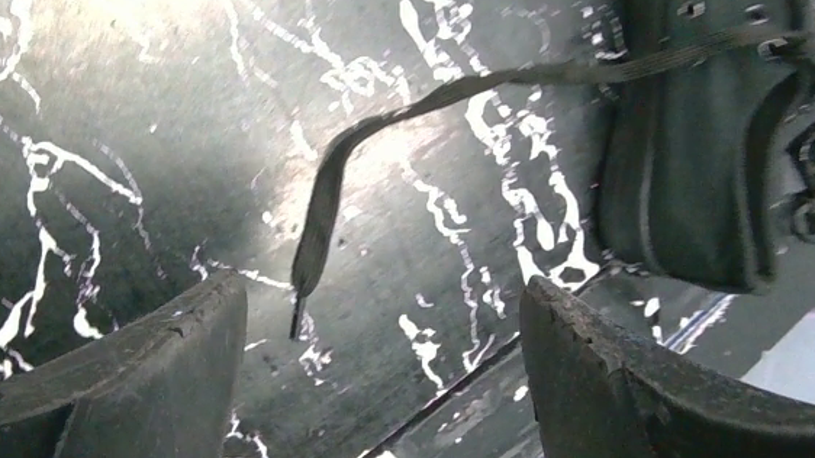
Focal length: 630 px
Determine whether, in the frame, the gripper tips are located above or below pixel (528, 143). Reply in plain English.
The gripper tips appear below pixel (528, 143) in the frame.
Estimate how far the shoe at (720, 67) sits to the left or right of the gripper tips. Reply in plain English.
144 millimeters to the right to line up with the shoe at (720, 67).
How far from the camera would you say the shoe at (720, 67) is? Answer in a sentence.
Its depth is about 268 millimeters.
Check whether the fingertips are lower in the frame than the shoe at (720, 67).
Yes.
